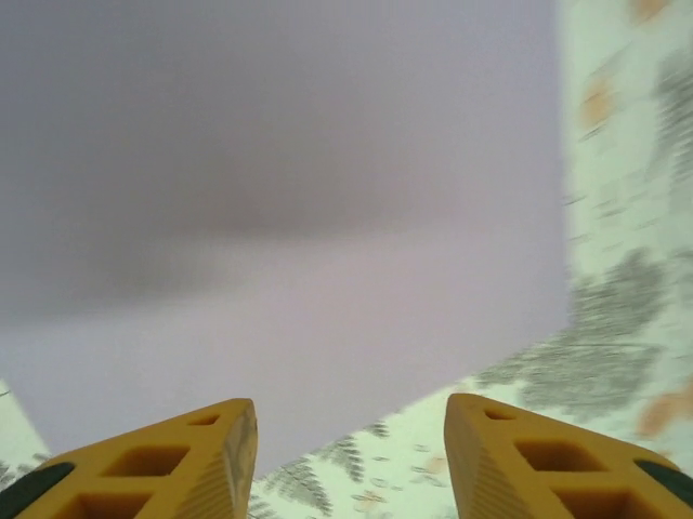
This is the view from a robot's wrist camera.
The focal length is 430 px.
Question: From this vantage point, how far off is pixel (343, 475)?
Answer: Its depth is about 165 mm.

Question: Estimate the true distance between pixel (280, 164) and pixel (343, 475).
Answer: It's about 121 mm.

Question: Measured from the camera, is pixel (151, 169) farther than pixel (508, 284)? Write 1 for yes and 0 for no.
Answer: 0

Question: Pixel (102, 471) and pixel (280, 164): which of them is farther from the lens?
Answer: That's pixel (280, 164).

